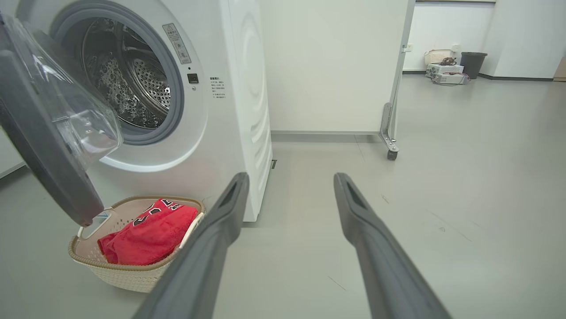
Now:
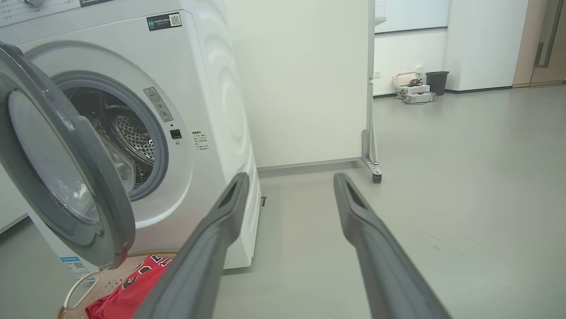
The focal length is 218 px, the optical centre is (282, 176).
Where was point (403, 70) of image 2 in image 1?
[437, 46]
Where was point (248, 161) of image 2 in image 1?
[263, 120]
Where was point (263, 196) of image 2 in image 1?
[274, 159]
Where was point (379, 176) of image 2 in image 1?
[395, 153]
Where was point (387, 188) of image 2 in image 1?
[401, 165]
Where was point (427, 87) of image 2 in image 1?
[460, 67]
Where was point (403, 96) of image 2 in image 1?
[432, 75]
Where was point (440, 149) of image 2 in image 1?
[463, 134]
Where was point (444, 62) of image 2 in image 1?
[484, 43]
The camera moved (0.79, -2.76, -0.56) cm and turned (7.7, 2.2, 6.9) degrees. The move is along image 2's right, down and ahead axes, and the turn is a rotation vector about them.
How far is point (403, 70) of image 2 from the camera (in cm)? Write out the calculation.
Same point in image 1: (437, 46)
Lens distortion: small
With the camera's turn undone = (437, 46) rotated by (-7.7, -2.2, -6.9) degrees = (401, 70)
Shift in x = 401 − 403 = -2 px, too small to triangulate
Depth ≈ 305.3 cm
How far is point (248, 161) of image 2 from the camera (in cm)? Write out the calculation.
Same point in image 1: (263, 120)
Lens distortion: small
With the camera's turn undone = (263, 120) rotated by (-7.7, -2.2, -6.9) degrees = (250, 153)
Shift in y = 153 − 161 = -8 px, too small to triangulate
Depth ≈ 85.3 cm
